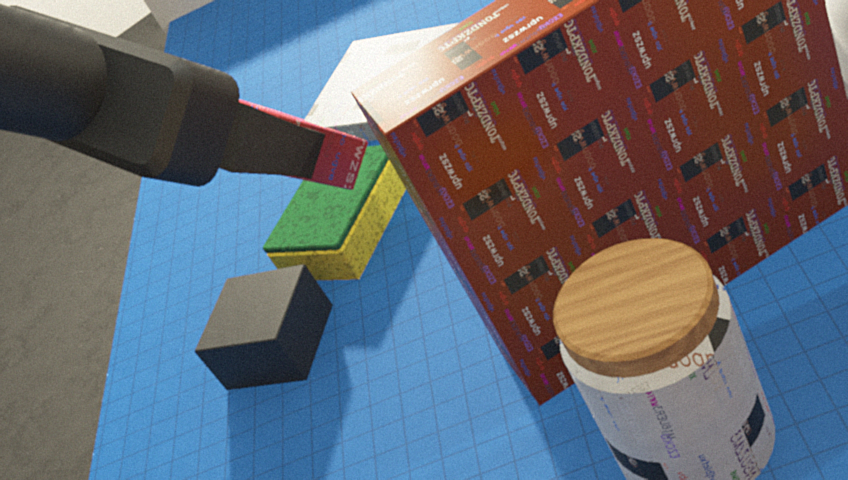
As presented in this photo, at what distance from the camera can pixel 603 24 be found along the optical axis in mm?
508

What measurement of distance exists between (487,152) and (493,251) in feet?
0.185

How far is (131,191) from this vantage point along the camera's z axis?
2.786 metres

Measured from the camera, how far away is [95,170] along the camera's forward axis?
2963 millimetres

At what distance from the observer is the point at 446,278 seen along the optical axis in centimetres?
73.1

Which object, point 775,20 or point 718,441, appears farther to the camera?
point 775,20

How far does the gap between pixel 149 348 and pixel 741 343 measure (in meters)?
0.479

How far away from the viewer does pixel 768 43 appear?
0.549 meters

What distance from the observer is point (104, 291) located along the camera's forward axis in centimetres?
249.0

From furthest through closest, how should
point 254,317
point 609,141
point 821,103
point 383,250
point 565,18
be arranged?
point 383,250
point 254,317
point 821,103
point 609,141
point 565,18

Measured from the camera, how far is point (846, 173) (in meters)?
0.613

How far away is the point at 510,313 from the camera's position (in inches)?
22.59

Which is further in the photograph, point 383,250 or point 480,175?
point 383,250

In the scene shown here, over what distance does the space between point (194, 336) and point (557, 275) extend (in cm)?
33.8

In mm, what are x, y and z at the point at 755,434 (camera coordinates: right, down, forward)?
(154, 91, 509)

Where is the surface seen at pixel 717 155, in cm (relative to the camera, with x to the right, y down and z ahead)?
(15.4, -4.4, 57.2)

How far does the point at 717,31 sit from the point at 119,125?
0.288 metres
